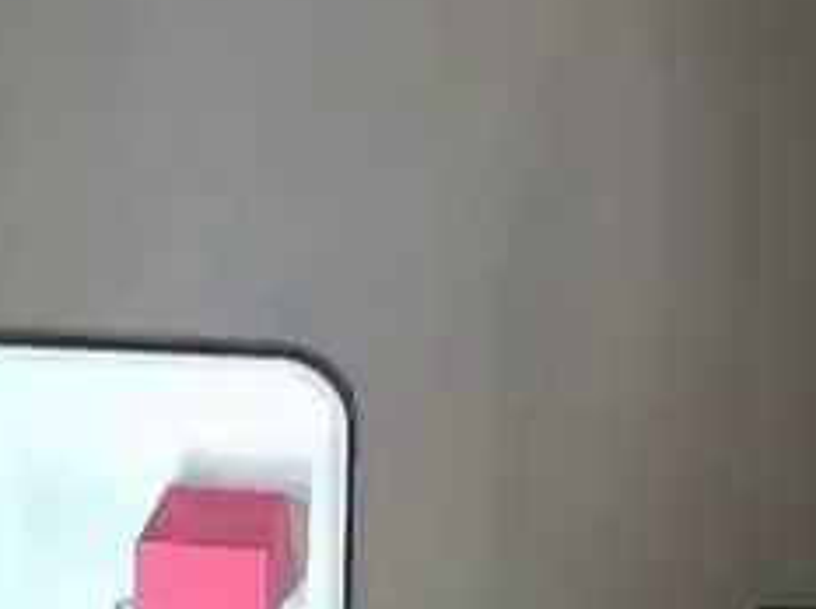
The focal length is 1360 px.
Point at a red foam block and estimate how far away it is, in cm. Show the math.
Pixel: (218, 568)
Edge pixels: (136, 570), (296, 586)
Span in the image = √((296 - 136)² + (586 - 570)²) = 161 px
Real span ≈ 7.9 cm
Depth = focal length × real span / span in the image = 1360 × 7.9 / 161 = 66.7 cm
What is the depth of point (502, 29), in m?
0.622
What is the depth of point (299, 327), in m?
0.653
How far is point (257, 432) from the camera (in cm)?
66.2
